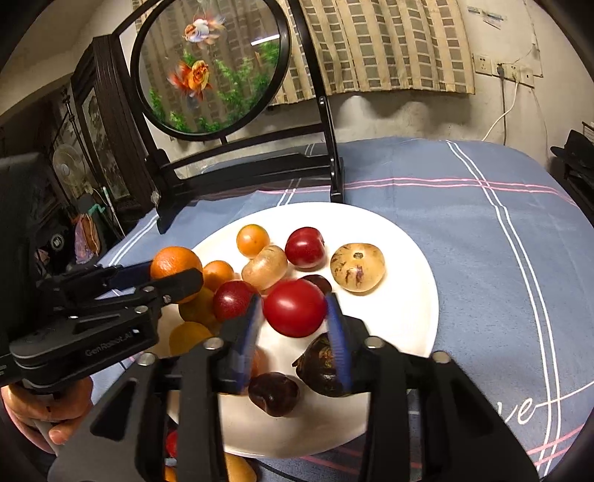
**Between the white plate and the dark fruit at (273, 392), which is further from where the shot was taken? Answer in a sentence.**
Comparing the dark fruit at (273, 392) with the white plate, the object at greater depth is the white plate.

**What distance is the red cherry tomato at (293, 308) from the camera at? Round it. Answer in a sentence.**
The distance from the camera to the red cherry tomato at (293, 308) is 10 centimetres.

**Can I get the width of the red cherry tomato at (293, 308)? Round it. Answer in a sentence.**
The width of the red cherry tomato at (293, 308) is 3 centimetres.

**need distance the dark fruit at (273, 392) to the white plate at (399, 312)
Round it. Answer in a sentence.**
The estimated distance from the white plate at (399, 312) to the dark fruit at (273, 392) is 10 centimetres.

